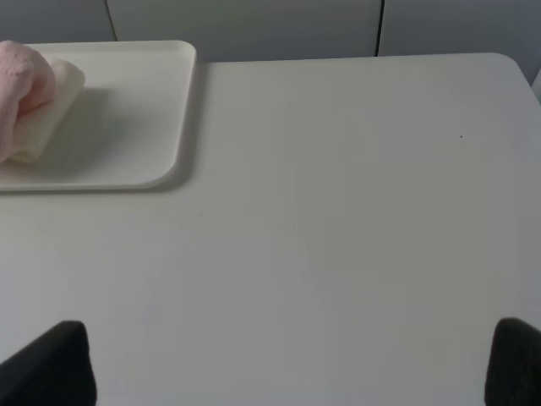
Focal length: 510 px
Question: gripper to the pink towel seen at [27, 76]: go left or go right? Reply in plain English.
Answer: Relative to the end effector, the pink towel seen at [27, 76] falls on the left.

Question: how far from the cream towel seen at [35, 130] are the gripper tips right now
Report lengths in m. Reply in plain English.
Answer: The Euclidean distance from the gripper fingertips to the cream towel seen at [35, 130] is 0.440 metres.

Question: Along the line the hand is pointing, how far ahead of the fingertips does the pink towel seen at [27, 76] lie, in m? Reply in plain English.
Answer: The approach-axis offset between the TCP and the pink towel seen at [27, 76] is 0.371 metres.

